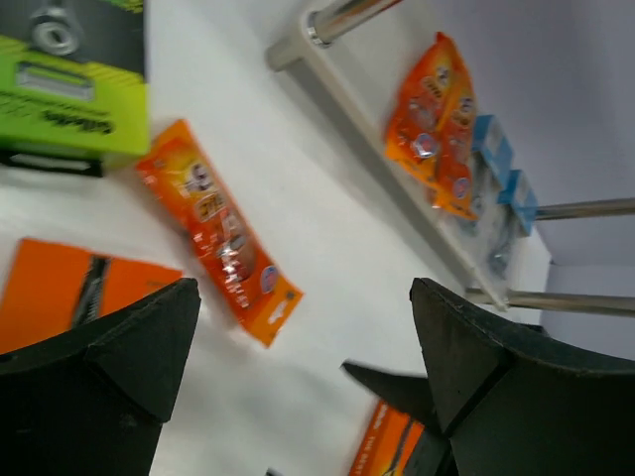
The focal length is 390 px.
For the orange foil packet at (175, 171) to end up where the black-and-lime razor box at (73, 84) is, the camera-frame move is 3.3 cm left, 3.6 cm up and 6.3 cm back.
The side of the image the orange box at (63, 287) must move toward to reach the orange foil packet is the right.
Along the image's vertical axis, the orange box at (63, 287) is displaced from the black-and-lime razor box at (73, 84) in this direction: down.
